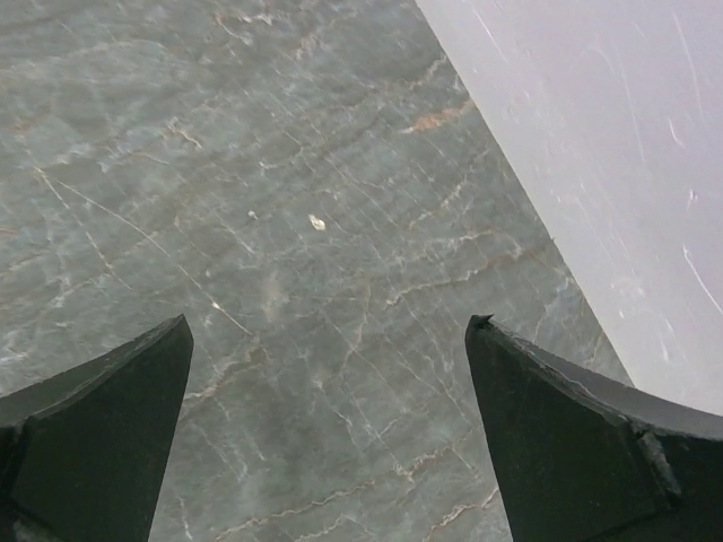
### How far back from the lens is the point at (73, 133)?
233 mm

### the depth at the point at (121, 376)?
98 mm

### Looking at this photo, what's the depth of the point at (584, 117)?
311 mm

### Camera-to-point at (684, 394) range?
293 mm

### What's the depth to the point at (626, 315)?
306 mm

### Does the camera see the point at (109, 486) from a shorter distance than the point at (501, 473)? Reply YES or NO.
YES

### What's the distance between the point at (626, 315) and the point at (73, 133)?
326 mm

